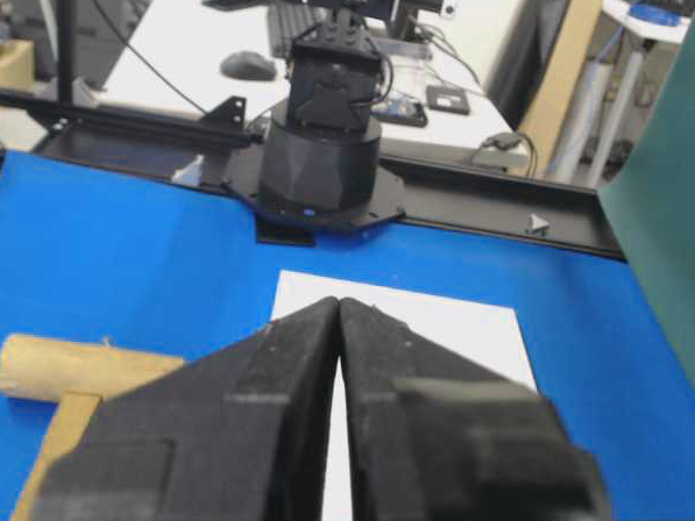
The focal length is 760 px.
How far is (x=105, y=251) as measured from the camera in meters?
0.653

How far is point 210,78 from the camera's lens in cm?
118.6

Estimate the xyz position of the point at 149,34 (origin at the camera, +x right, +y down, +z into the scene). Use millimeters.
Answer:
(-351, -401, 1349)

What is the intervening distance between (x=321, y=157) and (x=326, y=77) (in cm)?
7.9

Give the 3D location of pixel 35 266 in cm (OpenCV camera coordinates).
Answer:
(-25.6, 0.5, 62.1)

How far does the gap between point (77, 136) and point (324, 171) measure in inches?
13.11

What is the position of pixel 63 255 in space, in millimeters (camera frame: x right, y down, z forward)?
(-241, -4, 641)

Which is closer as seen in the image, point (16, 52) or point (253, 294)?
point (253, 294)

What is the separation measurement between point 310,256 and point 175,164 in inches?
8.57

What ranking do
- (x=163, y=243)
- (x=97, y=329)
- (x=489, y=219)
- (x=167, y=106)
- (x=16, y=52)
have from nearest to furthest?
(x=97, y=329), (x=163, y=243), (x=489, y=219), (x=167, y=106), (x=16, y=52)

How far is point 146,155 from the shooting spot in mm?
837

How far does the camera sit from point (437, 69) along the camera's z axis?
4.638 feet

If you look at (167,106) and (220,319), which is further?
(167,106)

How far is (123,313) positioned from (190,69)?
0.722 meters

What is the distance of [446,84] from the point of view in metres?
1.317

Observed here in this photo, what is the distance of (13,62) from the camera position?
252.9cm

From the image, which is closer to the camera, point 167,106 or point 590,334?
point 590,334

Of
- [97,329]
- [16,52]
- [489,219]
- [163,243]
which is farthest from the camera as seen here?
[16,52]

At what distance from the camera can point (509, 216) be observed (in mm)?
856

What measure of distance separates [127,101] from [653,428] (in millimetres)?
790

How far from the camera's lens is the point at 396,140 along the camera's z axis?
1080mm

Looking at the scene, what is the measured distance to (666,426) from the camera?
1.968 ft

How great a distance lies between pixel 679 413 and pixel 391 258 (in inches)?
11.33
